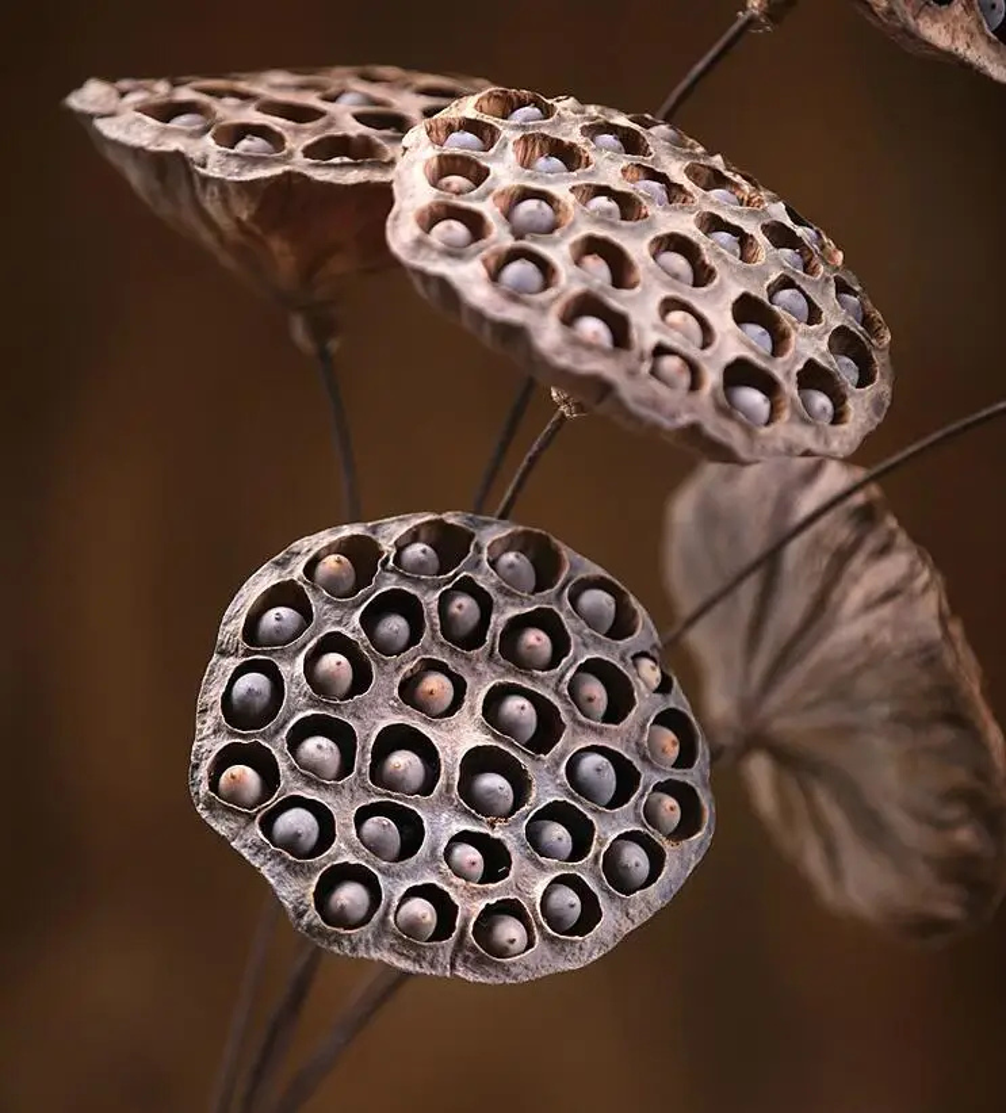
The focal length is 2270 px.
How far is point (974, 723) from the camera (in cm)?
51.0
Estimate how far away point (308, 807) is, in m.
0.404
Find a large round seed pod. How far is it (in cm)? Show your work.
Pixel: (450, 749)
Edge pixels: (222, 635), (693, 867)
Apparent span = sqrt((693 - 222)^2 + (867 - 635)^2) = 525 px
Real span ≈ 9.6 cm
Distance from the camera = focal length * real span / apparent span = 2270 * 9.6 / 525 = 41.5 cm
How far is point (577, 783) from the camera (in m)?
0.419
